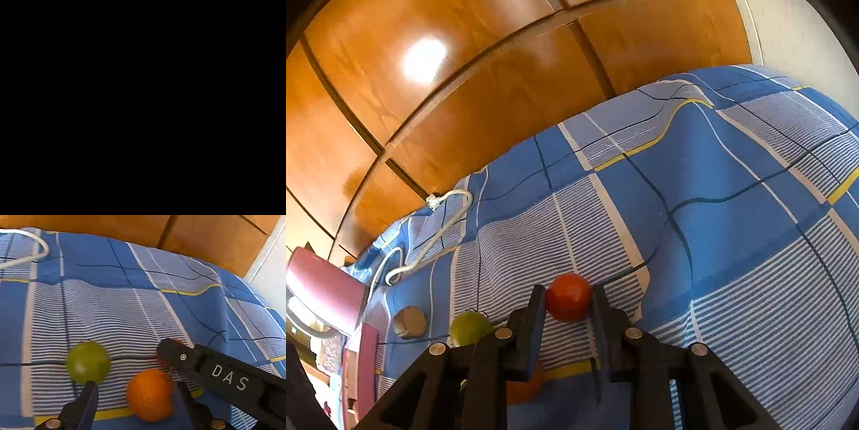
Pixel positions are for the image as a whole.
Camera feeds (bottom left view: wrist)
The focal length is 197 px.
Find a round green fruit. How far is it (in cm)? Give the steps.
Pixel: (88, 362)
Endpoints: (65, 363), (110, 362)
Size in pixels = √((110 − 65)² + (363 − 362)²) = 45 px
Actual size ≈ 3.3 cm
Distance = focal length × actual size / size in pixels = 197 × 3.3 / 45 = 14.4 cm
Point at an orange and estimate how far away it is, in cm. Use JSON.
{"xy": [151, 396], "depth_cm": 12.5}
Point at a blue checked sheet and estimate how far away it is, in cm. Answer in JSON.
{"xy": [9, 393], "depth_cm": 11.6}
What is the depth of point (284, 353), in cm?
29.9
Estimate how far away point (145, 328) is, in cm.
21.4
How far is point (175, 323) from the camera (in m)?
0.237
